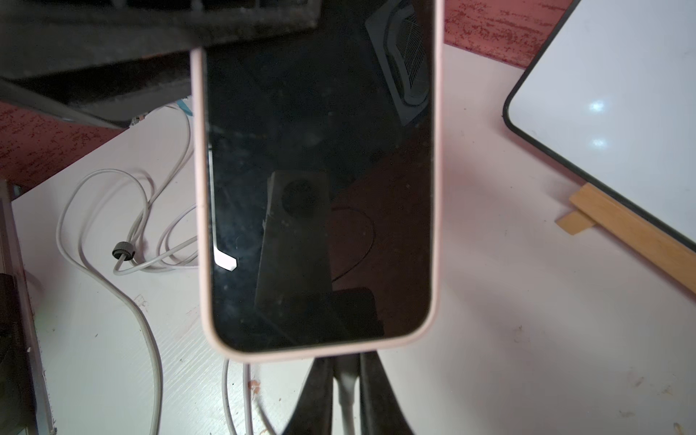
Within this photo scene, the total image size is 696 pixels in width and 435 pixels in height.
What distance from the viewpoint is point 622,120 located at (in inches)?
8.03

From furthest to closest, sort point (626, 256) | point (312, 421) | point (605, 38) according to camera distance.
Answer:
1. point (626, 256)
2. point (605, 38)
3. point (312, 421)

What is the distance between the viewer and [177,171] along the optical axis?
1.246 ft

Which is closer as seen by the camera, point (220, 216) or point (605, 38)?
point (220, 216)

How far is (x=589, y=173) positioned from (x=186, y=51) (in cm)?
31.5

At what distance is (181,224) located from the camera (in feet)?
1.076

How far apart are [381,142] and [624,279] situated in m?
0.308

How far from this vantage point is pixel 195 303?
0.891ft

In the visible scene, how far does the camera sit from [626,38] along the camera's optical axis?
19.4 cm

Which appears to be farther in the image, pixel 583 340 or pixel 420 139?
pixel 583 340

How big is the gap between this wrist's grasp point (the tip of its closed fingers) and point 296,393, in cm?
16.4

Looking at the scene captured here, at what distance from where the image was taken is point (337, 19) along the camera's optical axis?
0.236 feet

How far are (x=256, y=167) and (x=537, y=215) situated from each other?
315 mm

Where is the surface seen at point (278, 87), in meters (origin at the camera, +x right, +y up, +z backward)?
(-0.019, 0.034, -0.070)

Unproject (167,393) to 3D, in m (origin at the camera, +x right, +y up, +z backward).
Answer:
(-0.167, -0.160, -0.232)

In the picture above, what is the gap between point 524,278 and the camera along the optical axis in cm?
24.2

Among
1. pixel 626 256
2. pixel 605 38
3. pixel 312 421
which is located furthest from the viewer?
pixel 626 256

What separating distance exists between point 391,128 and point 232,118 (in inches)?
1.82

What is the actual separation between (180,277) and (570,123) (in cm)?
43.9

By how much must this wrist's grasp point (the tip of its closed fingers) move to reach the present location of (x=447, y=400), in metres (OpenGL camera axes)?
(0.086, -0.095, -0.109)

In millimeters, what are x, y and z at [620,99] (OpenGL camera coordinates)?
(230, 89, -202)

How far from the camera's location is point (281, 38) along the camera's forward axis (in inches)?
2.77

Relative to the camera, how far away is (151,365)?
246 mm

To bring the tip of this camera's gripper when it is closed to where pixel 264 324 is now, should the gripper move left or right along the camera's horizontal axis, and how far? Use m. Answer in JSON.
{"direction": "left", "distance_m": 0.023}

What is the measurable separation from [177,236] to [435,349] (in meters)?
0.330

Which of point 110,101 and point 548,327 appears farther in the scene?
point 548,327

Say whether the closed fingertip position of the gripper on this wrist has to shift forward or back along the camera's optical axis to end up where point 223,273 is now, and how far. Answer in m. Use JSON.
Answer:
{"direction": "back", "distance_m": 0.027}
